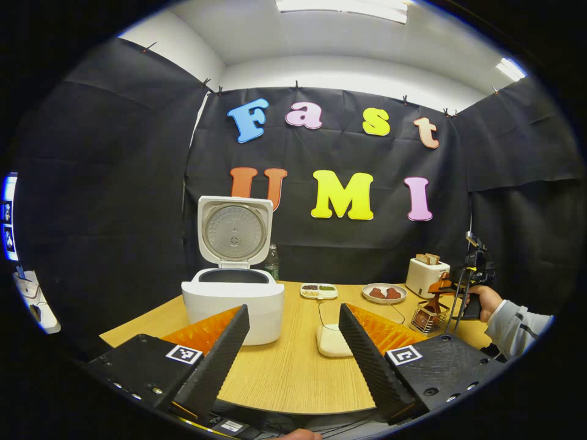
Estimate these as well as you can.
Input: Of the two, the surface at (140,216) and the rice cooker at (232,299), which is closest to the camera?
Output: rice cooker at (232,299)
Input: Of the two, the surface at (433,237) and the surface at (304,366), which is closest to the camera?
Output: surface at (304,366)
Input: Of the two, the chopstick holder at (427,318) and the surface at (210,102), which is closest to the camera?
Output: chopstick holder at (427,318)
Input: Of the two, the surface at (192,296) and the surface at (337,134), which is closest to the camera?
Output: surface at (192,296)
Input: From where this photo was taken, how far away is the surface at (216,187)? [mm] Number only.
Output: 1049
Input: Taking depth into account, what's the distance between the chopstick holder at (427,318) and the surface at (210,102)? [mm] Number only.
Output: 1724
